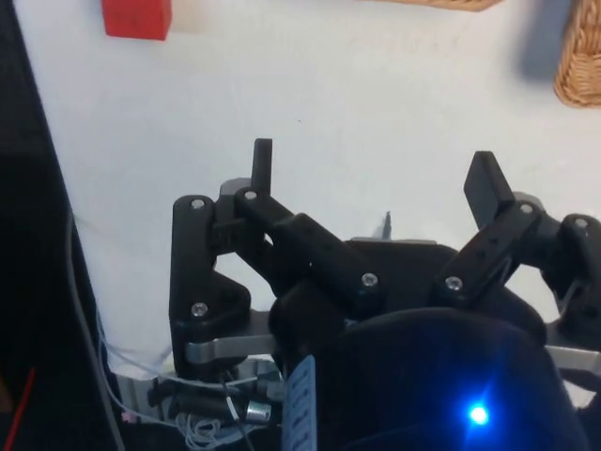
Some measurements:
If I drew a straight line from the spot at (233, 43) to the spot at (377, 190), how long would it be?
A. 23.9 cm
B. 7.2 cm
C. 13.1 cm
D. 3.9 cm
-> A.
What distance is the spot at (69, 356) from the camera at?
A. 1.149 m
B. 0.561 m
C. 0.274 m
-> A.
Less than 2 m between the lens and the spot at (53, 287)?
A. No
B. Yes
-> B.
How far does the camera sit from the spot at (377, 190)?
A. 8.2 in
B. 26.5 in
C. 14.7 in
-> B.
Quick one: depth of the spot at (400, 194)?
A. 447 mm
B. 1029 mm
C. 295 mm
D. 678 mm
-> D.
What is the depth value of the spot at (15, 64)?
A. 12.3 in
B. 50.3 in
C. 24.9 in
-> B.
